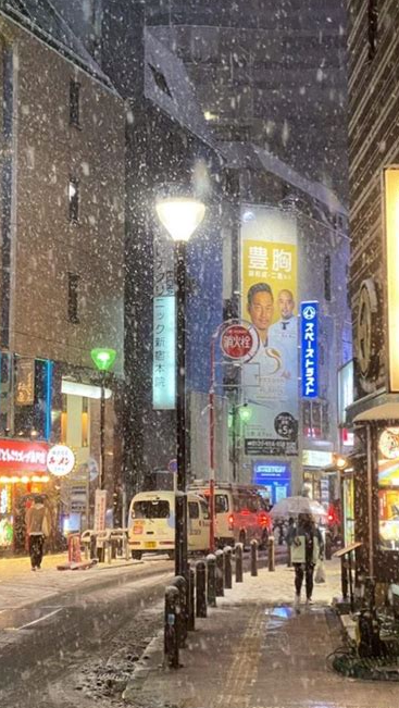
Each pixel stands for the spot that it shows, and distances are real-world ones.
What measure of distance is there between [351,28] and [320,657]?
15875 mm

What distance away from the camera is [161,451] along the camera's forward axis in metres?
53.7

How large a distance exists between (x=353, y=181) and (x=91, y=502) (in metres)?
24.1

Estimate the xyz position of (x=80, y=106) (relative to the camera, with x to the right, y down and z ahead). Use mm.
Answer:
(-4524, -9463, 45050)

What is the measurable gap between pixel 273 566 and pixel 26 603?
11.2m

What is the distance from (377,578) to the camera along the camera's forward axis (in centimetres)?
1900

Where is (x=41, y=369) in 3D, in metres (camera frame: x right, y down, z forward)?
(-5.40, 0.52, 40.53)

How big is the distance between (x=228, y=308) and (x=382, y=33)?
45.7 meters

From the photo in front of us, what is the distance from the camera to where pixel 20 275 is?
1552 inches

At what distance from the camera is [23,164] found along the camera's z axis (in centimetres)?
3990

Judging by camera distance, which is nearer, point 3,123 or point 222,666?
point 222,666

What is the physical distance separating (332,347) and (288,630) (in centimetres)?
5999

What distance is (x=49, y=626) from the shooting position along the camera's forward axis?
60.3ft

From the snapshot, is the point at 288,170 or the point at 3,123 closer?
the point at 3,123

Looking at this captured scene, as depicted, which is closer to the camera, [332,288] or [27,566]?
[27,566]

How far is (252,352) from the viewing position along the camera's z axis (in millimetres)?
41882

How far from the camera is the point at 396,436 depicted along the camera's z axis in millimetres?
18648

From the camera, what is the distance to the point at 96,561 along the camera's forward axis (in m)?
33.7

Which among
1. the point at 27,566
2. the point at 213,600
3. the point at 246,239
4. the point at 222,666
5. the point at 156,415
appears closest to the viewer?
the point at 222,666

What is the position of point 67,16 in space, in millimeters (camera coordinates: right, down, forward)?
(-5984, -15331, 53662)

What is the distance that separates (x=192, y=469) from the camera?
5889 cm

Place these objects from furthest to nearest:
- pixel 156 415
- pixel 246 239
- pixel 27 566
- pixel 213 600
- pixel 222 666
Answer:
pixel 246 239, pixel 156 415, pixel 27 566, pixel 213 600, pixel 222 666

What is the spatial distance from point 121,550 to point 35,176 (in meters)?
13.1
